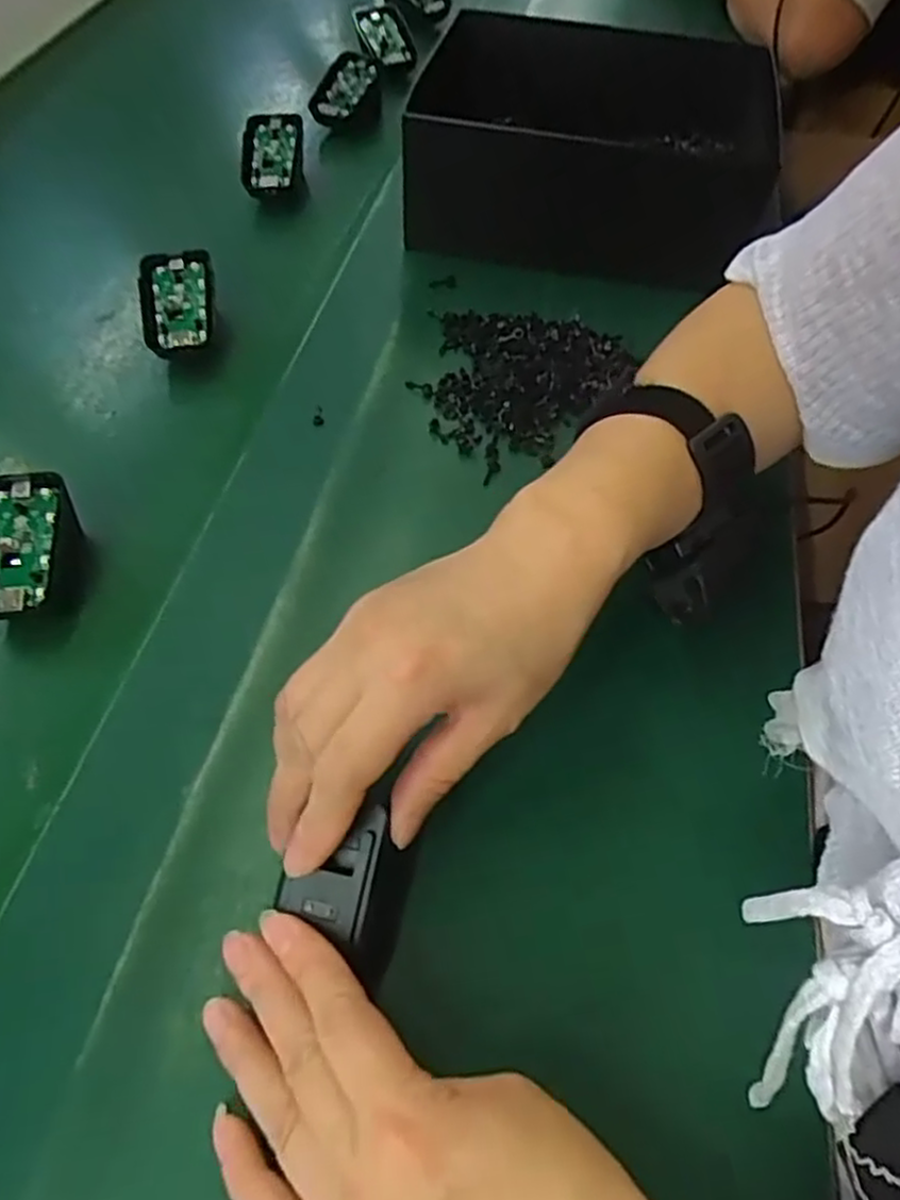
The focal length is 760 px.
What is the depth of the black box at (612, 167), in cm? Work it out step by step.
Opposite edges: (402, 128), (779, 174)
True size ≈ 27.5 cm
Size in the image = sqrt((779 - 402)^2 + (174 - 128)^2) = 380 px
Distance = focal length * true size / size in the image = 760 * 27.5 / 380 = 55.0 cm
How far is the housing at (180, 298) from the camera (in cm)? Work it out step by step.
Opposite edges: (171, 254), (171, 358)
True size ≈ 6.4 cm
Size in the image = 358 - 254 = 104 px
Distance = focal length * true size / size in the image = 760 * 6.4 / 104 = 46.8 cm
